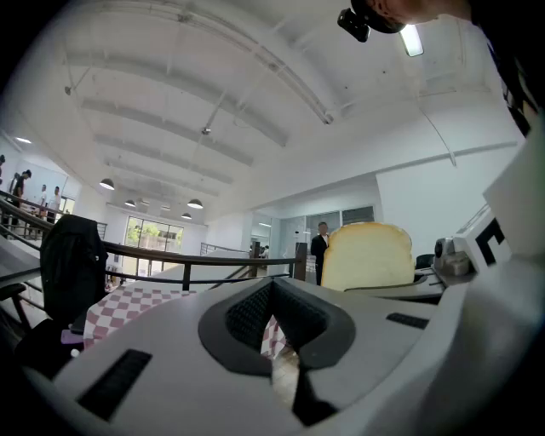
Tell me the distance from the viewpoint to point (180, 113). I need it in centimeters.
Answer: The camera is 191.0 centimeters from point (180, 113).
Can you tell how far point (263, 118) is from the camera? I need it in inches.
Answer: Point (263, 118) sits about 84.9 inches away.
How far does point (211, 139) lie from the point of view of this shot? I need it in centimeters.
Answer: Approximately 274.7 centimeters.
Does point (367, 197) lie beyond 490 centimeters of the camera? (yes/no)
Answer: no
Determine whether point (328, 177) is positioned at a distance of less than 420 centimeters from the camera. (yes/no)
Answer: yes
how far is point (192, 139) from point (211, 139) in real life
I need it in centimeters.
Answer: Just about 46.1 centimeters.
